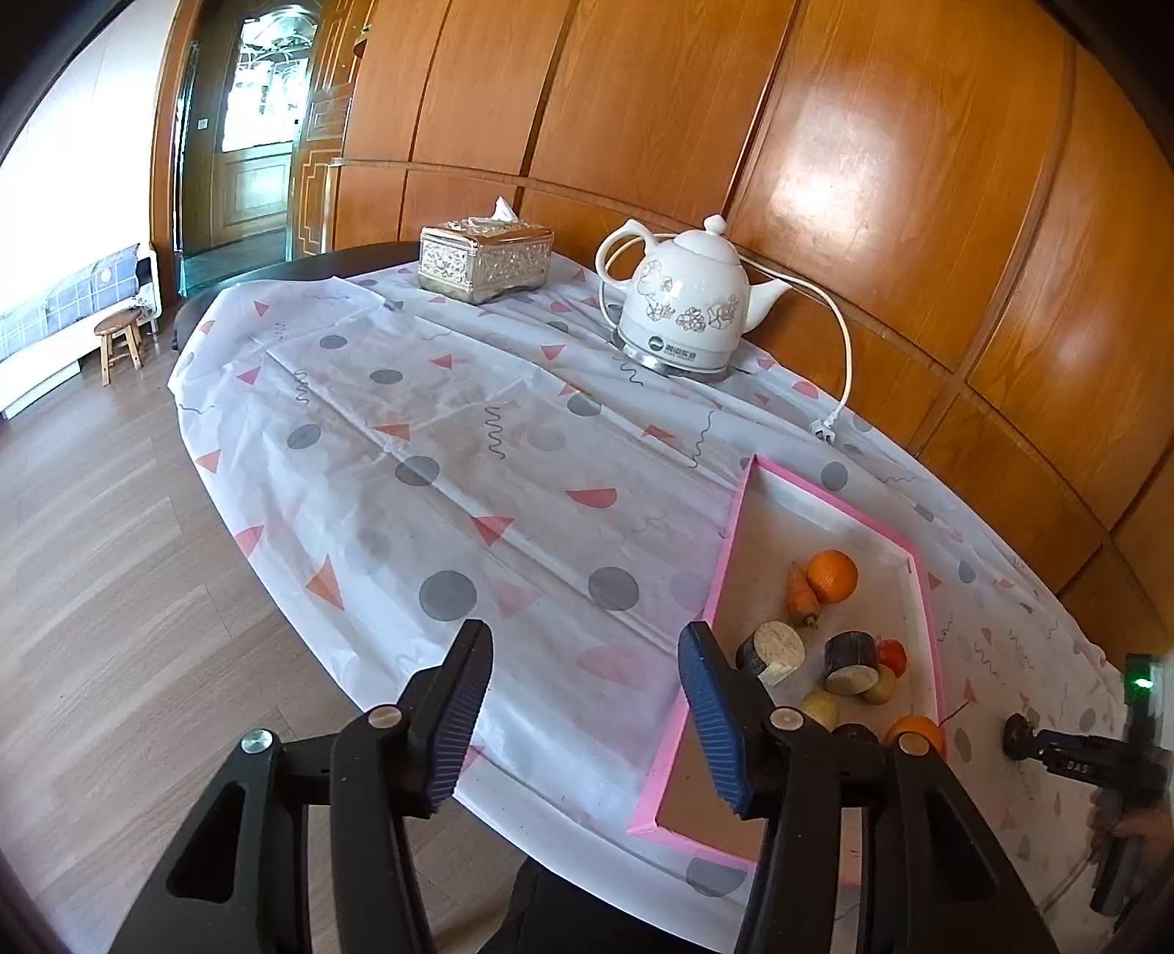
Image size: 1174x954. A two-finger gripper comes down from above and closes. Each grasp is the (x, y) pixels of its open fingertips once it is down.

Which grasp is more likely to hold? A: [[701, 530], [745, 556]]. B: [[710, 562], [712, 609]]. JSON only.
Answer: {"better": "A", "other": "too_narrow"}

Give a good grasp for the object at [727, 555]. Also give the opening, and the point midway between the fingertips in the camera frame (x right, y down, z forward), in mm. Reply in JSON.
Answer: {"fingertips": [[704, 541], [740, 558]], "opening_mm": 28, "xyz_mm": [94, 26, 297]}

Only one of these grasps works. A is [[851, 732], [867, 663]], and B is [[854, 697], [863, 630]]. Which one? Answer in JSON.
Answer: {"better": "B", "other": "finger_hits_object"}

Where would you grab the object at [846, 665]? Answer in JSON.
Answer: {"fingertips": [[861, 701], [867, 628]]}

